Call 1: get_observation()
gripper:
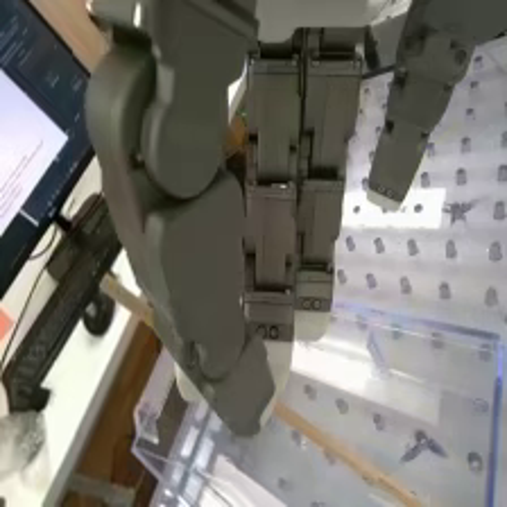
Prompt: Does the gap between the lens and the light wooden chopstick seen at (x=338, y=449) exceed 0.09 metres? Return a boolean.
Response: true

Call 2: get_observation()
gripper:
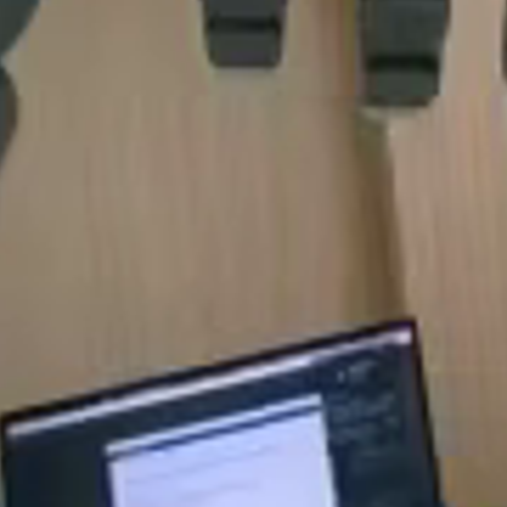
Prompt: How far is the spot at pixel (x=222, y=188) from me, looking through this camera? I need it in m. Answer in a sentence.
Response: The range from the camera to the spot at pixel (x=222, y=188) is 2.748 metres.

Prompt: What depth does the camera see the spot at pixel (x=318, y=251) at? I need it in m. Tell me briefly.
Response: The depth of the spot at pixel (x=318, y=251) is 2.762 metres.

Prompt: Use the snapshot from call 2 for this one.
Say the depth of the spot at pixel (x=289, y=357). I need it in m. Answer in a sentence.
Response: The camera's distance to the spot at pixel (x=289, y=357) comes out to 0.994 metres.

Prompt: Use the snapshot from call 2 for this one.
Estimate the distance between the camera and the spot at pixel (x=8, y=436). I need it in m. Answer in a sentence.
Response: Looking through the camera, the spot at pixel (x=8, y=436) is about 1.012 metres away.

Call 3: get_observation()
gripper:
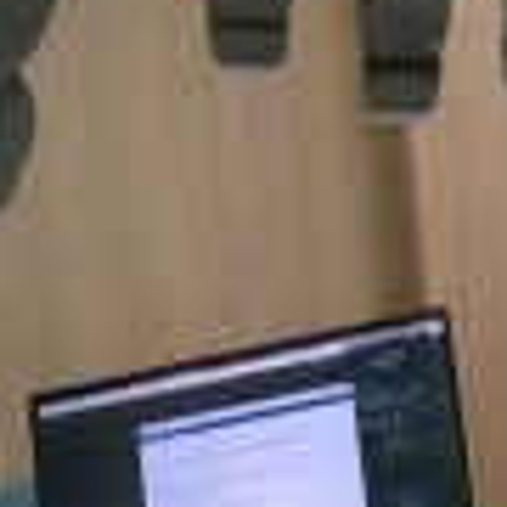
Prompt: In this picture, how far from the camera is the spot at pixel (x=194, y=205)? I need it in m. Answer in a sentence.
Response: The depth at the spot at pixel (x=194, y=205) is 2.735 metres.

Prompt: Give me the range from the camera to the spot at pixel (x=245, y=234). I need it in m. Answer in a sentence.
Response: From the lens, the spot at pixel (x=245, y=234) is about 2.740 metres away.

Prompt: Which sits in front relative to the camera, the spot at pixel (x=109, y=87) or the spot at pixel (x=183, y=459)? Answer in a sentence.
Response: The spot at pixel (x=109, y=87) and the spot at pixel (x=183, y=459) differ in depth, and the closer of them is the spot at pixel (x=183, y=459).

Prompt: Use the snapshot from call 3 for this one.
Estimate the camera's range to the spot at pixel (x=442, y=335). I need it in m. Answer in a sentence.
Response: The estimated depth of the spot at pixel (x=442, y=335) from the camera is 0.976 metres.

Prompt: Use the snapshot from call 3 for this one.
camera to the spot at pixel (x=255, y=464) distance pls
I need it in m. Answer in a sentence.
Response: The spot at pixel (x=255, y=464) has a depth from the camera of 0.978 metres.

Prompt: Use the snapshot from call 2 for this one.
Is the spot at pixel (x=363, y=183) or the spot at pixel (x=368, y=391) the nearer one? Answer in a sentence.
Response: Looking at the spot at pixel (x=363, y=183) and the spot at pixel (x=368, y=391), what sits nearer the lens is the spot at pixel (x=368, y=391).

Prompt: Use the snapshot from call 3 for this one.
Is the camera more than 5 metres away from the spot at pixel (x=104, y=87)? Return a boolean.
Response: false

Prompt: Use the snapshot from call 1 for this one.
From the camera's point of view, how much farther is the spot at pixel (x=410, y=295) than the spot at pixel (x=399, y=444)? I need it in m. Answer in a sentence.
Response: The offset in depth of the spot at pixel (x=410, y=295) relative to the spot at pixel (x=399, y=444) is 0.038 metres.

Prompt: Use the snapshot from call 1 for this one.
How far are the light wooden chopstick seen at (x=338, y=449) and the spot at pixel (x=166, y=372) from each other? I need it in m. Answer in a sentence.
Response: A string stretched from the light wooden chopstick seen at (x=338, y=449) to the spot at pixel (x=166, y=372) would measure 0.132 metres.

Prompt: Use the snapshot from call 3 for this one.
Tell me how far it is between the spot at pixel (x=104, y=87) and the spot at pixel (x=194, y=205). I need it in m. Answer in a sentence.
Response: Between the spot at pixel (x=104, y=87) and the spot at pixel (x=194, y=205), the distance is 0.415 metres.

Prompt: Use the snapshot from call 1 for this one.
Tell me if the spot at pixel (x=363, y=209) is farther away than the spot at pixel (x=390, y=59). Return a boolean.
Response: false

